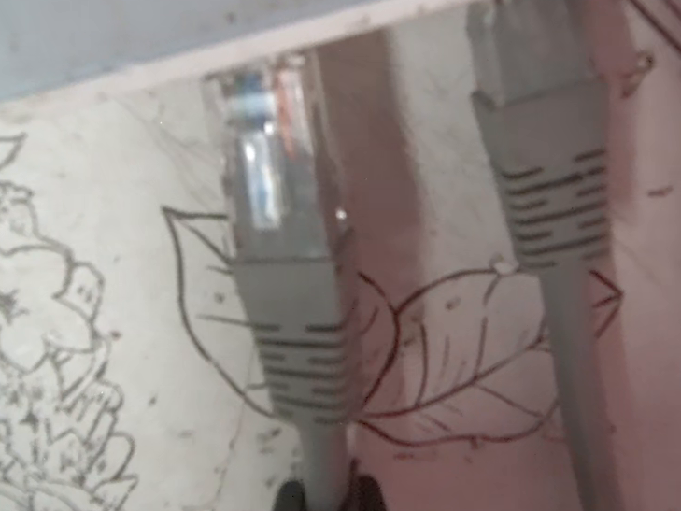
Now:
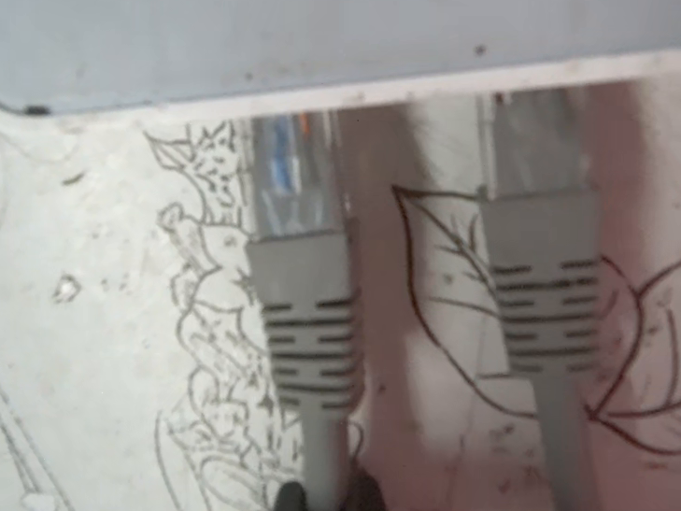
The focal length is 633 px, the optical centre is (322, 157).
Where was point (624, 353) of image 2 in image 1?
[381, 363]
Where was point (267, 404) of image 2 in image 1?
[31, 420]
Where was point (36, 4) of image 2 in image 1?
moved
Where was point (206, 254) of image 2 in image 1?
out of view
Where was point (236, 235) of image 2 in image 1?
out of view
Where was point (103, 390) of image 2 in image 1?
out of view
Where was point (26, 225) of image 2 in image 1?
out of view
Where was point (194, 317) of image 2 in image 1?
out of view
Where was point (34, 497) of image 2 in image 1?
out of view
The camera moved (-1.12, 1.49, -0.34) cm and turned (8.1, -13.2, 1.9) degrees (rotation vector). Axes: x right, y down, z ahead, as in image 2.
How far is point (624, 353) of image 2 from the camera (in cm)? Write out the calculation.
In image 1: (381, 363)
Lens distortion: small, but non-square pixels can throw off triangulation
Depth by eye ~ 8.7 cm
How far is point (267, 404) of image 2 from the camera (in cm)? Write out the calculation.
In image 1: (31, 420)
Lens distortion: small, but non-square pixels can throw off triangulation
Depth by eye ~ 9.8 cm
